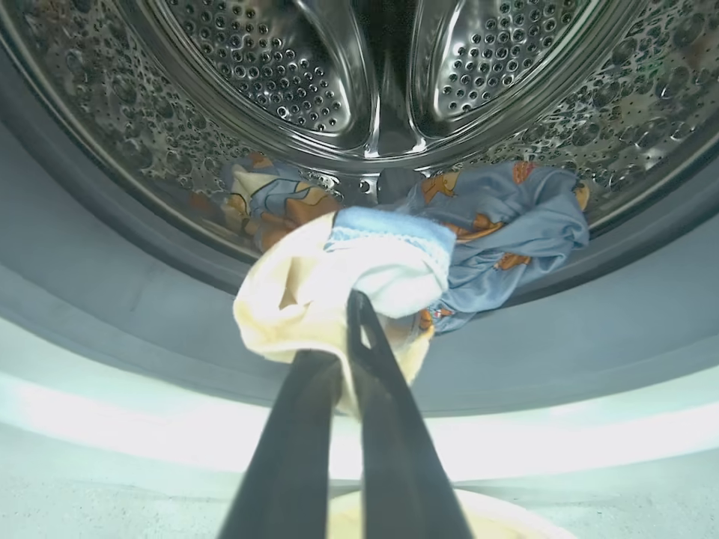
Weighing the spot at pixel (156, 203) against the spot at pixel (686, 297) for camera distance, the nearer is the spot at pixel (686, 297).
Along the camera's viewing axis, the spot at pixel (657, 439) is 21cm out.
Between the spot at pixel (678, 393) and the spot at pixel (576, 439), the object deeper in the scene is the spot at pixel (576, 439).
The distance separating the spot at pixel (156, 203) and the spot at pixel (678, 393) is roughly 30cm.
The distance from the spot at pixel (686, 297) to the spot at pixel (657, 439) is 11cm.
